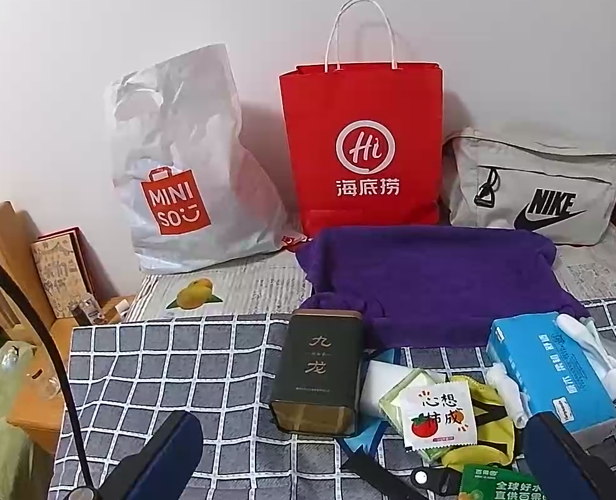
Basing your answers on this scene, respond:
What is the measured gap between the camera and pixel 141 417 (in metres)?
0.381

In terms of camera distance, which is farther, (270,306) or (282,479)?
(270,306)

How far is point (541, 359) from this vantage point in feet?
1.030

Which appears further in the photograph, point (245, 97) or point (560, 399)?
point (245, 97)

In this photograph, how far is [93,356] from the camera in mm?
458

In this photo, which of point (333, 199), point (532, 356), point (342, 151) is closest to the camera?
point (532, 356)

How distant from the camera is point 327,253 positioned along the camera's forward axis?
21.99 inches

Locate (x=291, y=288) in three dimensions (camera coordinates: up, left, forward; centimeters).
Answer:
(-5.5, 2.4, 54.6)

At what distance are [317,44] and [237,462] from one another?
61.7 cm

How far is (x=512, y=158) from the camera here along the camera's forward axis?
0.531 metres

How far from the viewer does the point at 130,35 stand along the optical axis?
57.7cm

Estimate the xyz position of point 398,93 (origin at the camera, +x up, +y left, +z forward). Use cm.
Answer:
(22.2, -11.8, 49.4)

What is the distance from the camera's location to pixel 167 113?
17.58 inches

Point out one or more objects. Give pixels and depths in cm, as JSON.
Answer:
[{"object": "tomato sachet", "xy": [436, 414], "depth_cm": 29.0}, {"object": "dark tea tin", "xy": [317, 371], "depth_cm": 34.1}, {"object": "green packet", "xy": [504, 495], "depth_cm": 24.8}, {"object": "blue tissue pack", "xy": [551, 373], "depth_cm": 29.7}, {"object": "red paper bag", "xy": [365, 146], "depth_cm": 54.2}, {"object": "white Miniso bag", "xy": [177, 165], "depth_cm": 48.3}]

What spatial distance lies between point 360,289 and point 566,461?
17.41 inches

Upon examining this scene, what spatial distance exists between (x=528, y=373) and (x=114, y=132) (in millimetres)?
565

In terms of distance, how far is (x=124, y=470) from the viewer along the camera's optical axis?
0.244ft

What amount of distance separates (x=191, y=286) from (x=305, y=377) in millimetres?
301
